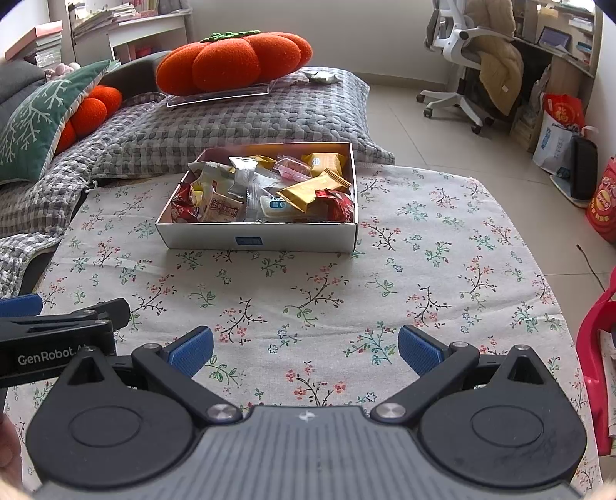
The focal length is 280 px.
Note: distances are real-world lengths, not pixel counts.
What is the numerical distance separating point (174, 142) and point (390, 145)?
3.352ft

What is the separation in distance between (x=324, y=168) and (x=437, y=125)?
1422 millimetres

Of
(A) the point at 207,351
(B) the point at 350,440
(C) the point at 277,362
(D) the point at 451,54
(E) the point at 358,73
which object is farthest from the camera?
(E) the point at 358,73

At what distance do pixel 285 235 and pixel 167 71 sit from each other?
48.4 cm

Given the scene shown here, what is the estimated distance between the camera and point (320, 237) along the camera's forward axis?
1.046ft

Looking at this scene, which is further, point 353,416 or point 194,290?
point 194,290

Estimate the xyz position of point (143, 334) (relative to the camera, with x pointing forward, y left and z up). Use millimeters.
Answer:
(273, 179, -81)

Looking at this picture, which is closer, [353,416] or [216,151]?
[353,416]

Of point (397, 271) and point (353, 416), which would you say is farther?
point (397, 271)

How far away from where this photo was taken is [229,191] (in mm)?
336

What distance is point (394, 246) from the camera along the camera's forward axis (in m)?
0.343

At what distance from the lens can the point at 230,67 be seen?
440 mm

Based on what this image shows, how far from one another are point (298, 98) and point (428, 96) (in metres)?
1.581

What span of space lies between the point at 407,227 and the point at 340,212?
0.390ft

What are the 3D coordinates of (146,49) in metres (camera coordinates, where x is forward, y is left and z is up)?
(1.375, 1.121, 1.504)

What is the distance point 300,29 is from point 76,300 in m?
2.207

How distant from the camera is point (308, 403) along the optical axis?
22.6 centimetres

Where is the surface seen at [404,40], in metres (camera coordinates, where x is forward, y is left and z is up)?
(1.619, -0.771, 1.712)

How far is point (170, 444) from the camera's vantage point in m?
0.043

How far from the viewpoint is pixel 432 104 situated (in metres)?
1.417

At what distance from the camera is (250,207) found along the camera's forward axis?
326 millimetres

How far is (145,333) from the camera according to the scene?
274 mm

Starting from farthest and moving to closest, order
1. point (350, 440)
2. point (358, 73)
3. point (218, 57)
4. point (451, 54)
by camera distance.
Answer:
point (358, 73)
point (451, 54)
point (218, 57)
point (350, 440)
